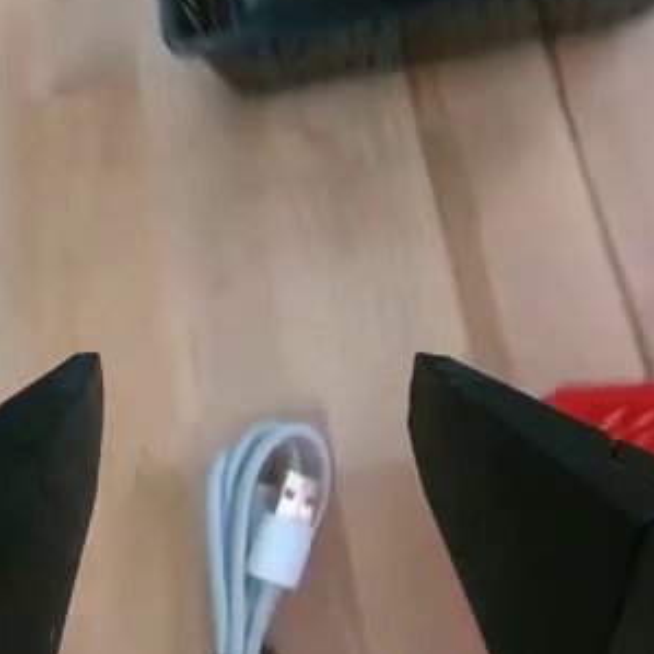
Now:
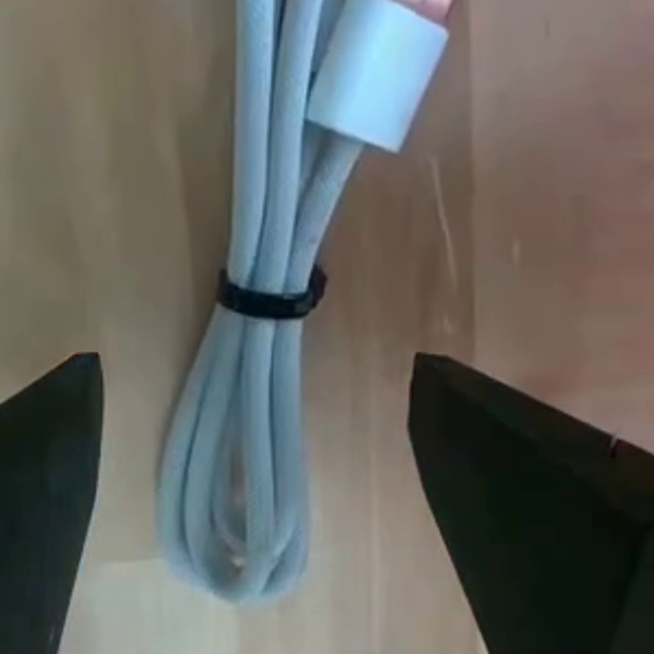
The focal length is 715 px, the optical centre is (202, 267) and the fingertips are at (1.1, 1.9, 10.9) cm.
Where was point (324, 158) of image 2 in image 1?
[258, 595]
